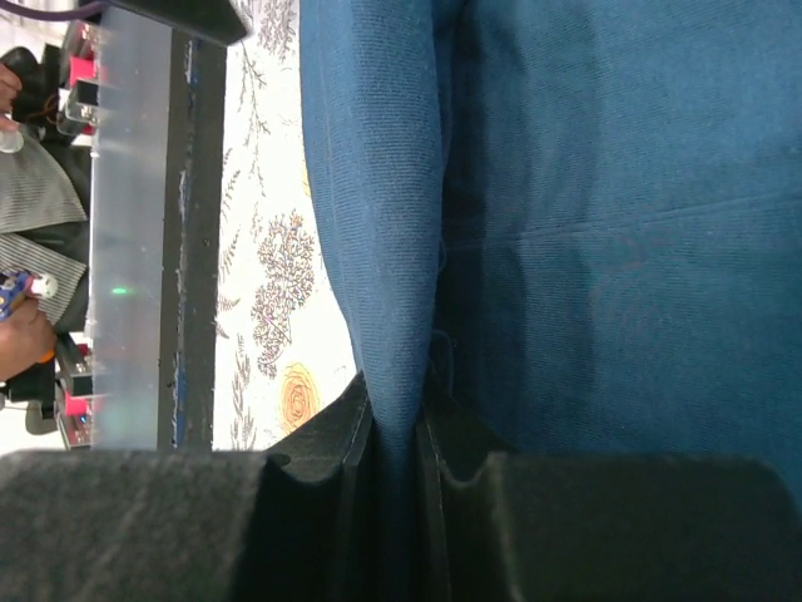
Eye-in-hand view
Question: How far away along the pointing direction is the cloth at (597, 156) from the gripper fingertips?
Answer: ~15 millimeters

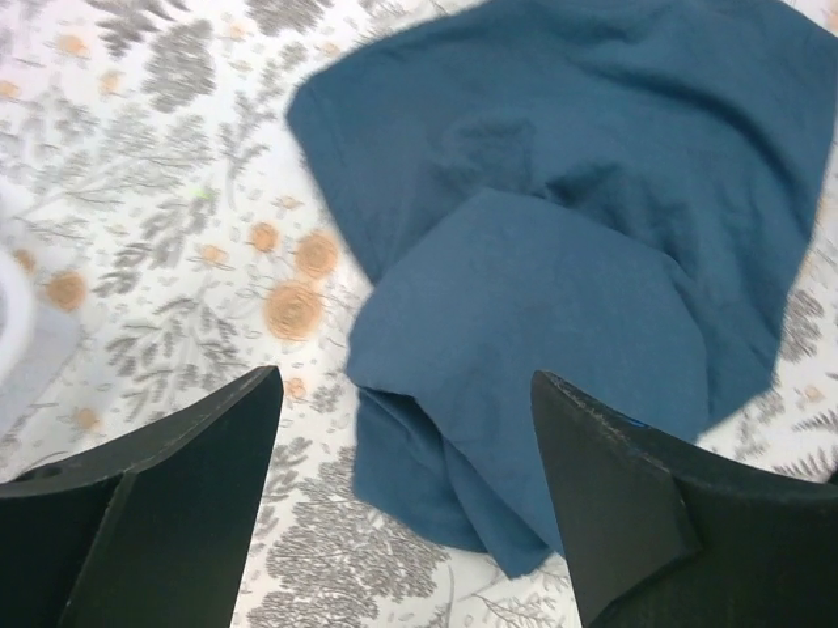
Question: How far away along the pointing direction is the t-shirt at (571, 186) from the gripper fingertips?
Answer: ~176 millimeters

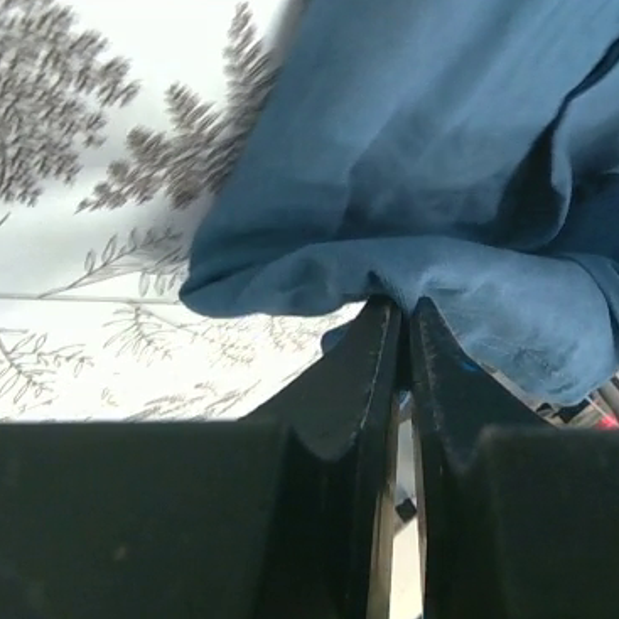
Question: How far away along the pointing direction is the cloth at (503, 43) from the gripper fingertips?
Answer: ~70 millimeters

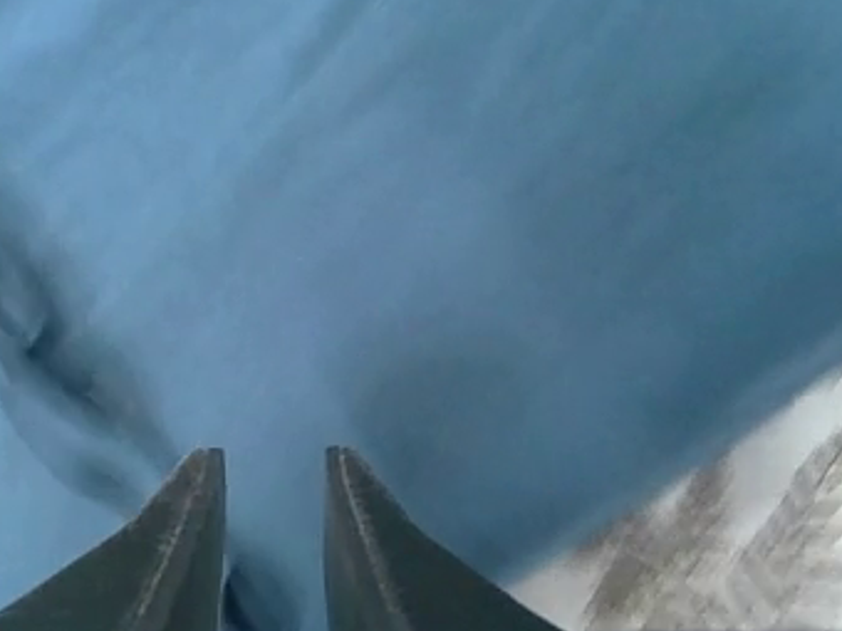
Question: How far away along the pointing direction is the cloth at (419, 144) from the gripper fingertips?
Answer: ~58 millimeters

